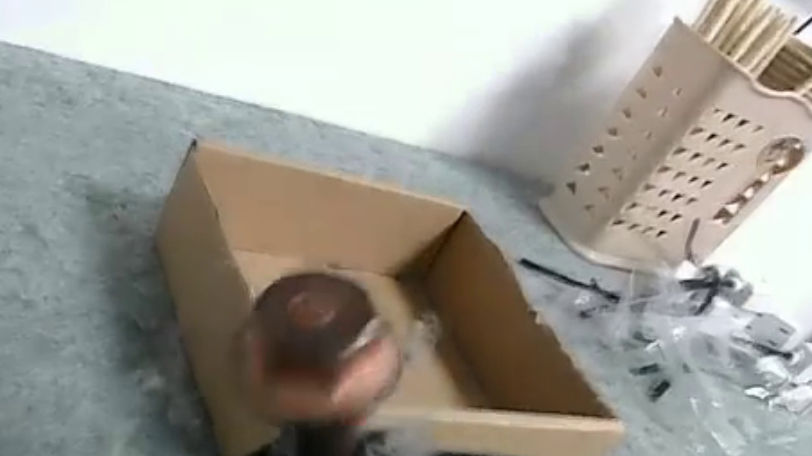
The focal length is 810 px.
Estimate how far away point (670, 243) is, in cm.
60.3
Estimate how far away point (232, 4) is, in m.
0.464
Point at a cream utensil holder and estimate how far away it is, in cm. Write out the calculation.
Position in the image: (697, 142)
Edges: (615, 265), (753, 75)
Size in the image = sqrt((753 - 615)^2 + (265 - 75)^2) = 235 px
True size: about 15.2 cm
Depth = focal length * true size / size in the image = 810 * 15.2 / 235 = 52.4 cm
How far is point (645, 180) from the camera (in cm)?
54.4
